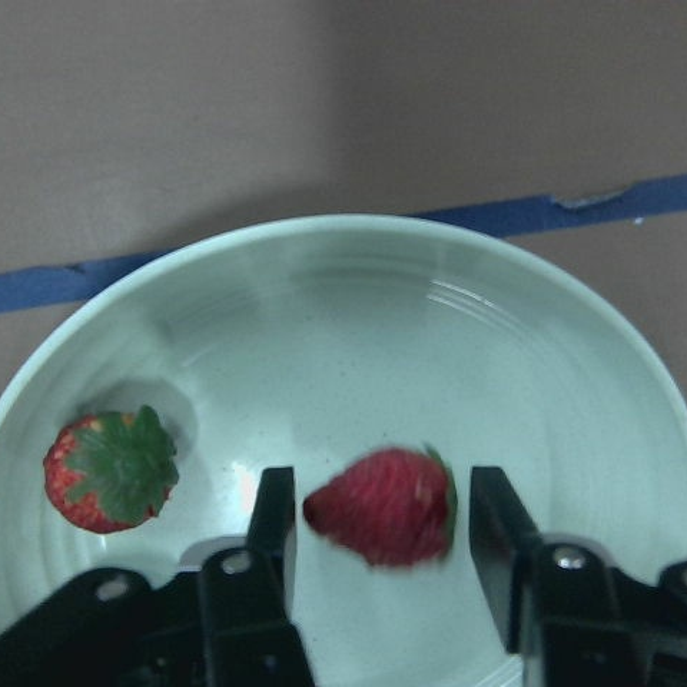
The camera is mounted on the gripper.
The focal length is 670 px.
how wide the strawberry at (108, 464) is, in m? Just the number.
0.029
